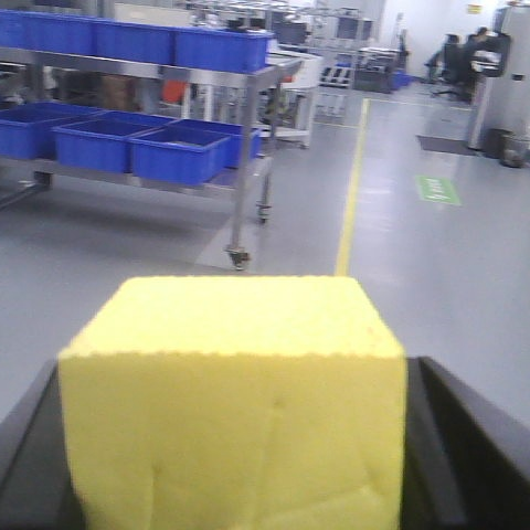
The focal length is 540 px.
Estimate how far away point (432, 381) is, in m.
0.099
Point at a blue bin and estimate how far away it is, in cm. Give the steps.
Location: (141, 43)
Edges: (96, 39), (173, 46)
Apparent span = √((173 - 96)² + (46 - 39)²) = 77 px
True span ≈ 32.9 cm
Distance = focal length × true span / apparent span = 540 × 32.9 / 77 = 230.7 cm
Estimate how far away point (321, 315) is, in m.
0.088
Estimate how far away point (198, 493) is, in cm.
8.1
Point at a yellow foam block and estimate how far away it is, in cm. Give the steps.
Location: (236, 403)
Edges: (63, 403), (404, 403)
Apparent span = 404 - 63 = 341 px
True span ≈ 4.9 cm
Distance = focal length × true span / apparent span = 540 × 4.9 / 341 = 7.8 cm
